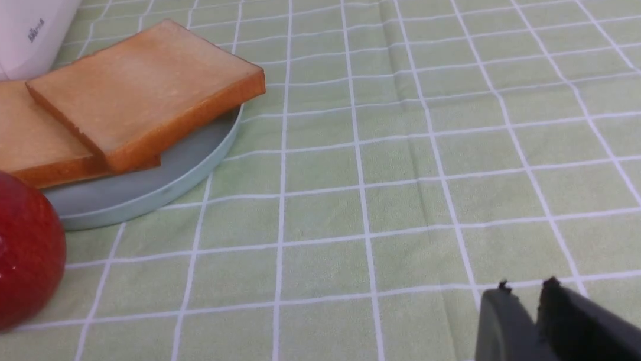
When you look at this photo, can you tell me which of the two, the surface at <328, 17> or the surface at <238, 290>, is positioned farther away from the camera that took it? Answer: The surface at <328, 17>.
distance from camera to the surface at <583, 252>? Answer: 26.3 cm.
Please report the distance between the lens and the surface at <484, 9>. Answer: 45.3 cm.
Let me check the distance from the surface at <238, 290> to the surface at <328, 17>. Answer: 29.5 cm.
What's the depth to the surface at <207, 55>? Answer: 37.6 cm.
